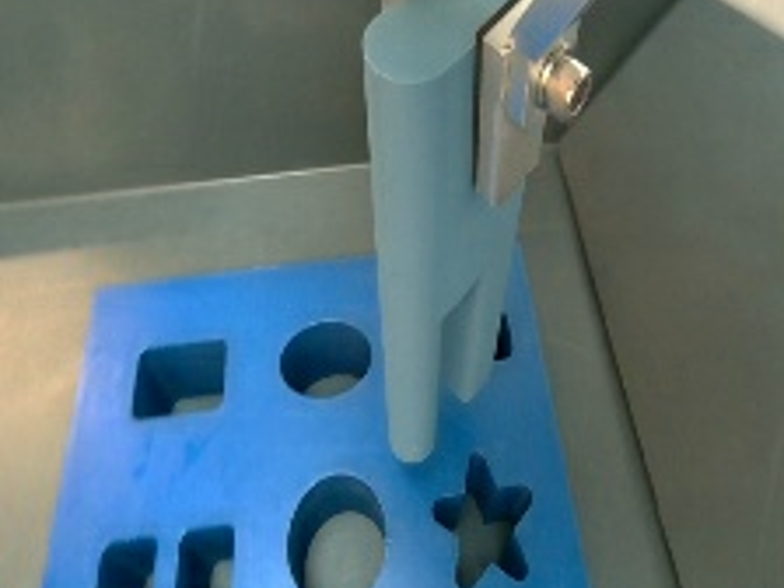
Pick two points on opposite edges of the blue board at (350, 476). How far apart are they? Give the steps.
True size ≈ 23.1 cm
Edge pixels: (64, 476), (565, 476)
Size in pixels = 565 - 64 = 501 px
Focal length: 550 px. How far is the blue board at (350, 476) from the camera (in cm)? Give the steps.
Distance = focal length * true size / size in pixels = 550 * 23.1 / 501 = 25.4 cm
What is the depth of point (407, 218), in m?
0.14
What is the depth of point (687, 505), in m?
0.29
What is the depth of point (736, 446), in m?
0.28
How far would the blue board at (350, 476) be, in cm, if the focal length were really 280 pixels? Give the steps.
Distance = focal length * true size / size in pixels = 280 * 23.1 / 501 = 12.9 cm
